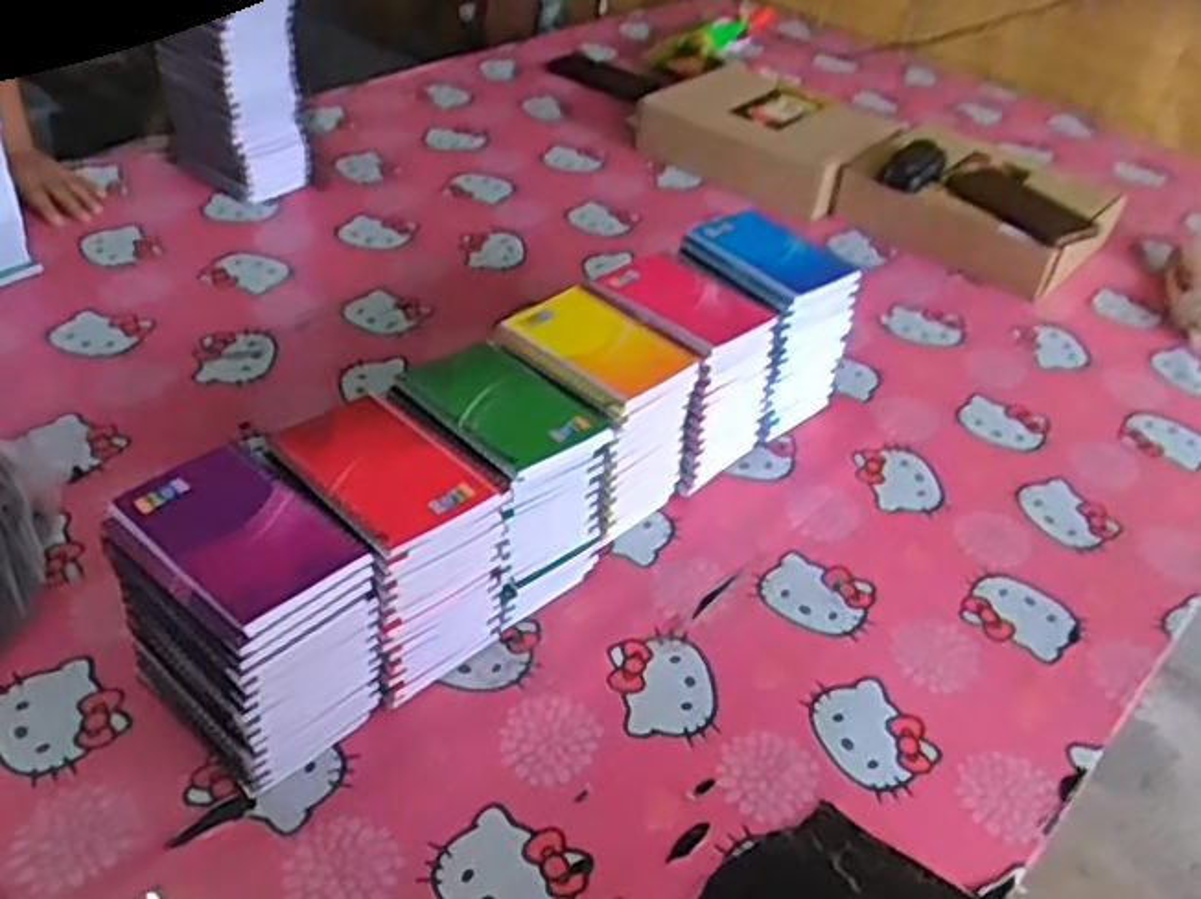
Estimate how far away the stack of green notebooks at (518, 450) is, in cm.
75.4
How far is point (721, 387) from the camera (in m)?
0.832
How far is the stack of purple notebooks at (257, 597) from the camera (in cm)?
62.8
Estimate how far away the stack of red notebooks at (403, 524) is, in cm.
69.2
